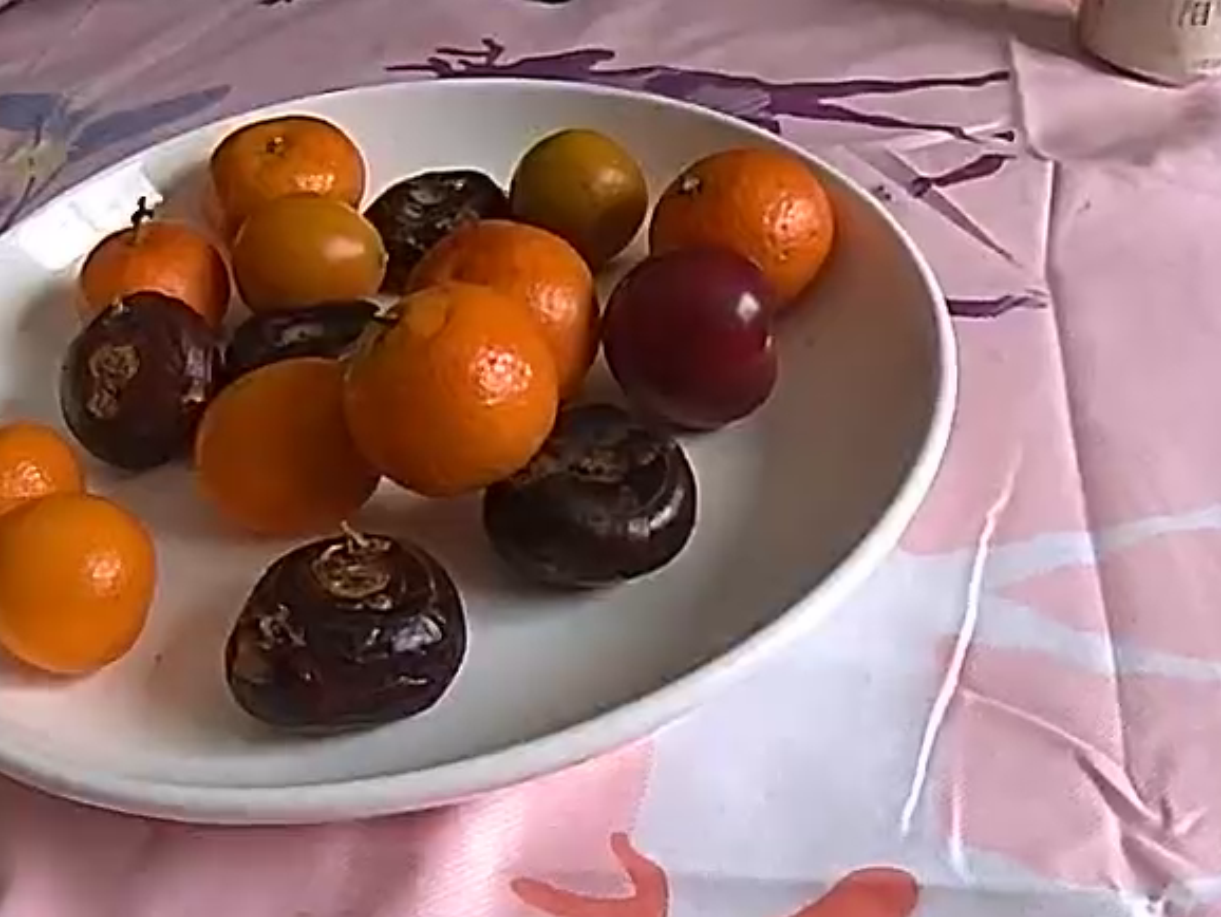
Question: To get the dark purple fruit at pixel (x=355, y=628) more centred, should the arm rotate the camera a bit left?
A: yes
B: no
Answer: A

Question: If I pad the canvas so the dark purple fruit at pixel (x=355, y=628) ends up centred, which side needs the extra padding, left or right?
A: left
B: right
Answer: A

